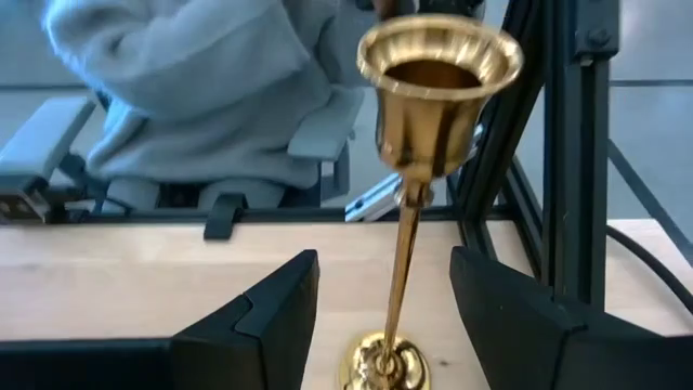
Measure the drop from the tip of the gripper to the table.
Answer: 18.6 cm.
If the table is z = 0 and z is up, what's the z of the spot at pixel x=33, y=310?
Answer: 0.0 cm.
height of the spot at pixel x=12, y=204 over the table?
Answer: 3.8 cm.
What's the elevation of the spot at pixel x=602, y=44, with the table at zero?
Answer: 21.1 cm.
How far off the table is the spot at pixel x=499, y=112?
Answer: 13.8 cm.
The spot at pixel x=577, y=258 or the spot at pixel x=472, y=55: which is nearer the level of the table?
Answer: The spot at pixel x=577, y=258.
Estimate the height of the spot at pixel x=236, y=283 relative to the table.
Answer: 0.0 cm.
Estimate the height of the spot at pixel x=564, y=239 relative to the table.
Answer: 14.1 cm.
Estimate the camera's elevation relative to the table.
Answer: 28.0 cm.
